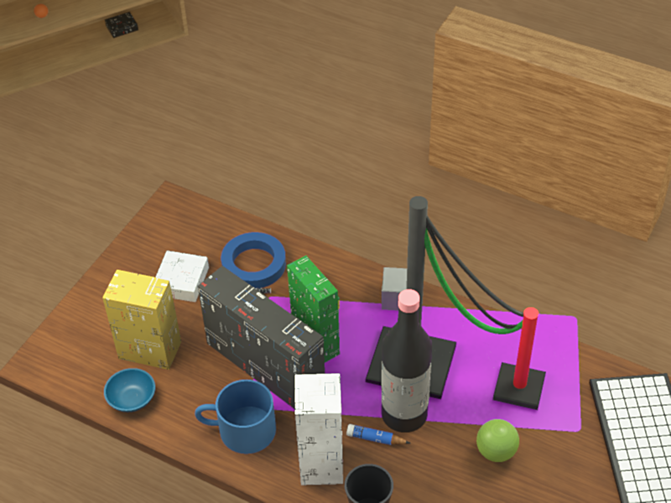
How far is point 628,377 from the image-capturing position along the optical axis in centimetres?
202.5

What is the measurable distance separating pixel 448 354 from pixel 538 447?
0.220 metres

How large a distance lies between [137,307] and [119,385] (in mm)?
164

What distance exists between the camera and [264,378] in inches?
79.63

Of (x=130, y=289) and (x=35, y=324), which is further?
(x=35, y=324)

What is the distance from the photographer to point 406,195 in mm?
3514

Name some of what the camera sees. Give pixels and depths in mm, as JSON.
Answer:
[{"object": "ball", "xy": [497, 440], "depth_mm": 1895}, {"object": "box", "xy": [258, 334], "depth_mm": 1936}]

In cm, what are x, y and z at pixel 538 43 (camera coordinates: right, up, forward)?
(52.8, 54.1, 318.0)

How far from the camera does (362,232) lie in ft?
11.234

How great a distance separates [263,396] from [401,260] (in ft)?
4.683

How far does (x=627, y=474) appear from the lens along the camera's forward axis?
1902 millimetres

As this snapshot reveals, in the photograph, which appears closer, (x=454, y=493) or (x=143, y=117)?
(x=454, y=493)

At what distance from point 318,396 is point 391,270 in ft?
1.340

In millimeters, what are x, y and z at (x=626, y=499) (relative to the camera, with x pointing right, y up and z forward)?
(447, -380, 1877)

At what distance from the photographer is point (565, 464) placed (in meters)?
1.935

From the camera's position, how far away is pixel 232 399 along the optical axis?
1.986 m

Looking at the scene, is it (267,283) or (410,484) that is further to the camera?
(267,283)

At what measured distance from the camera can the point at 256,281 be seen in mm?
2168
